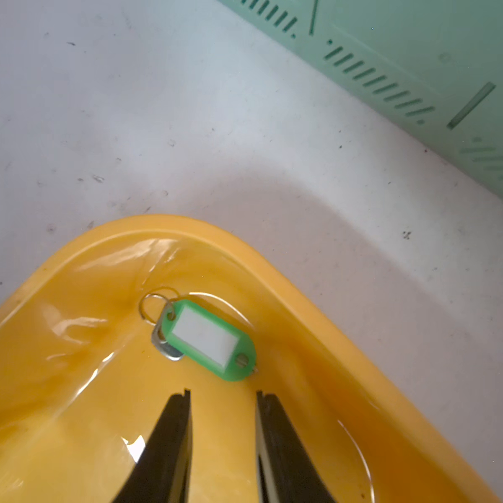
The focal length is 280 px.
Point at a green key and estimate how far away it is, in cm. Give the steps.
Pixel: (195, 330)
Edge pixels: (163, 310), (253, 368)
Size in pixels = sqrt((253 - 163)**2 + (368 - 310)**2) = 107 px
Physical size ~ 4.9 cm
Depth = focal length * physical size / size in pixels = 280 * 4.9 / 107 = 12.8 cm
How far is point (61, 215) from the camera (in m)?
0.167
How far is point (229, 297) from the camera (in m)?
0.136
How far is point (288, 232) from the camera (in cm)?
14.6
